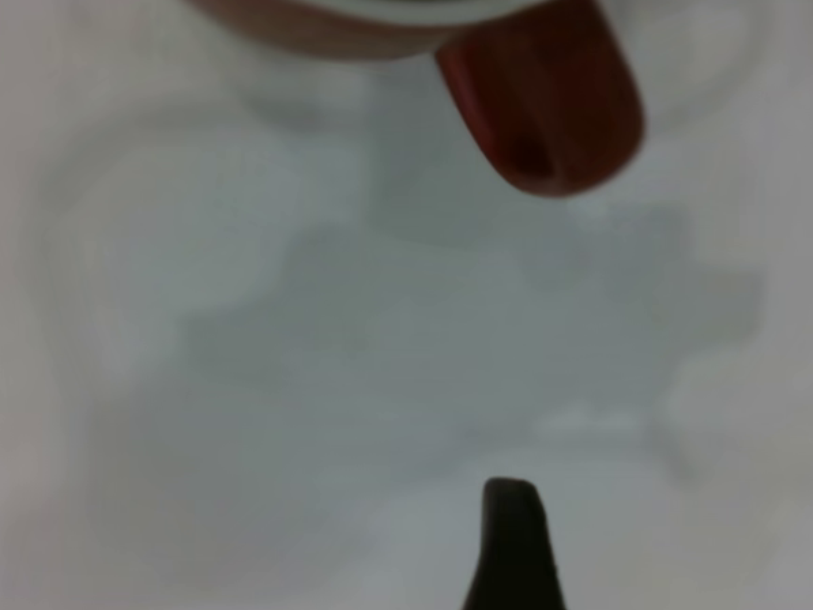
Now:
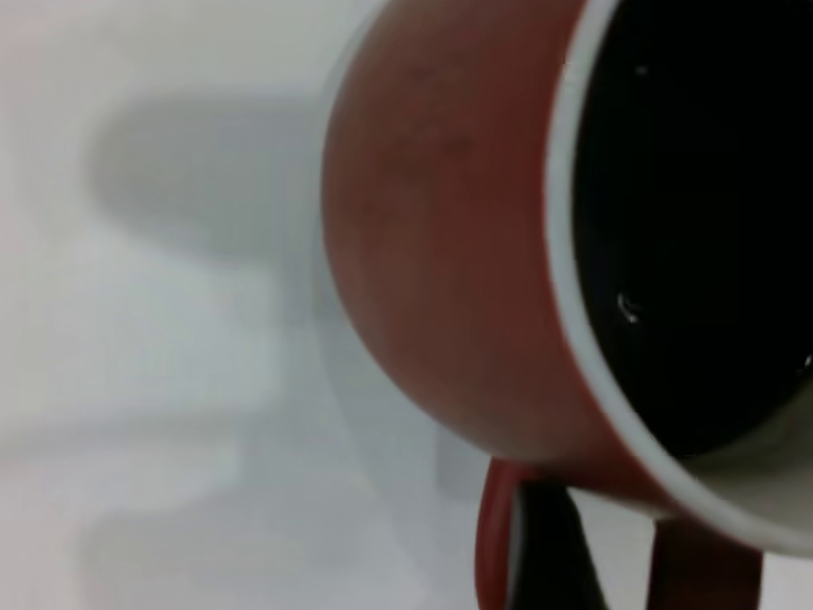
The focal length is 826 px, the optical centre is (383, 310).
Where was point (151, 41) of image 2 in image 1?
out of view
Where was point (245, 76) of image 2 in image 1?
out of view
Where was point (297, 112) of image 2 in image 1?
out of view
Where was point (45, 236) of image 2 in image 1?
out of view
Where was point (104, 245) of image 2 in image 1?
out of view
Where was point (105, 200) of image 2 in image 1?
out of view
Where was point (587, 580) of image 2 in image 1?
on the gripper
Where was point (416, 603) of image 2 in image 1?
out of view
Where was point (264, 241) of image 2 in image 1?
out of view
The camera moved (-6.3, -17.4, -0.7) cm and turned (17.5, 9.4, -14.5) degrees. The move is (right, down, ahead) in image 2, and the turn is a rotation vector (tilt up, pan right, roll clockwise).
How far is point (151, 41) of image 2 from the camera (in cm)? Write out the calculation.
Same point in image 1: out of view, so can't triangulate
Estimated depth: about 14.7 cm
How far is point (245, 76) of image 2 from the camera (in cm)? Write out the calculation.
Same point in image 1: out of view, so can't triangulate
Estimated depth: about 15.2 cm
